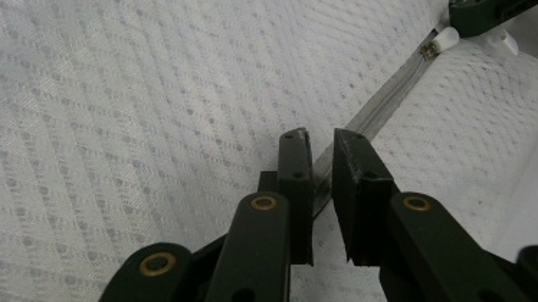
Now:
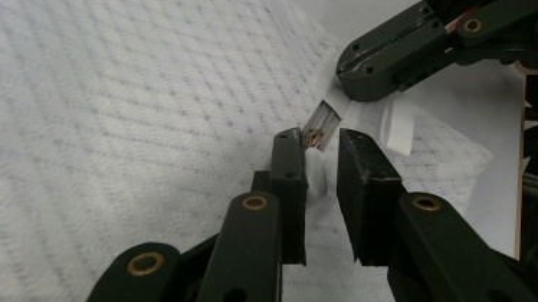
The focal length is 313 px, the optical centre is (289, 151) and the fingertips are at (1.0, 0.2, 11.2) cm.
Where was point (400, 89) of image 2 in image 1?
[501, 21]
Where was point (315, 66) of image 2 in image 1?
[430, 4]
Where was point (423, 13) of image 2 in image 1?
out of view
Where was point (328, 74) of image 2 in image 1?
[438, 12]
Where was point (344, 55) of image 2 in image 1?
out of view
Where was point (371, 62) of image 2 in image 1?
out of view
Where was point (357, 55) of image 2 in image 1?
out of view
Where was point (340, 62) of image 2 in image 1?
out of view
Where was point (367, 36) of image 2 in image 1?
out of view
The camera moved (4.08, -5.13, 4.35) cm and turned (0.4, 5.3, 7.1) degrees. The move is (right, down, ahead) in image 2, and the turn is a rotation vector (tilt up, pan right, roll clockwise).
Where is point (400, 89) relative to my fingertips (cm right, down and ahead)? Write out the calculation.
In image 1: (501, 21)
Lens distortion: small
Corrected for the turn = (501, 21) rotated by (-0.4, -5.3, -7.1) degrees = (445, 8)
Shift in y = 8 - 89 = -81 px
Pixels from centre = 8 - 151 = -143 px
Depth = (focal length × move down - pixels from centre × move ahead) / shift = (313 × (-5.13) - (-143) × 4.35) / (-81) = (-1605.69 - (-622.05)) / (-81) = -983.64 / (-81) = 12.1 cm
Right of the camera = (x - centre x) × depth / focal length = (400 - 289) × 12.1 / 313 = 4.3 cm
Down from the camera = (y - centre y) × depth / focal length = (89 - 151) × 12.1 / 313 = -2.4 cm
Offset = (right, down, depth) - fingertips = (4.3, -2.4, 12.1) - (1.0, 0.2, 11.2) = (3.3, -2.6, 0.9) cm
Between the fingers? no
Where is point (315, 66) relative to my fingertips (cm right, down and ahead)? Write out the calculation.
In image 1: (430, 4)
Lens distortion: small
Corrected for the turn = (430, 4) rotated by (-0.4, -5.3, -7.1) degrees = (378, -2)
Shift in y = -2 - 66 = -68 px
Pixels from centre = -2 - 151 = -153 px
Depth = (focal length × move down - pixels from centre × move ahead) / shift = (313 × (-5.13) - (-153) × 4.35) / (-68) = (-1605.69 - (-665.55)) / (-68) = -940.14 / (-68) = 13.8 cm
Right of the camera = (x - centre x) × depth / focal length = (315 - 289) × 13.8 / 313 = 1.1 cm
Down from the camera = (y - centre y) × depth / focal length = (66 - 151) × 13.8 / 313 = -3.7 cm
Offset = (right, down, depth) - fingertips = (1.1, -3.7, 13.8) - (1.0, 0.2, 11.2) = (0.1, -3.9, 2.6) cm
Between the fingers? no
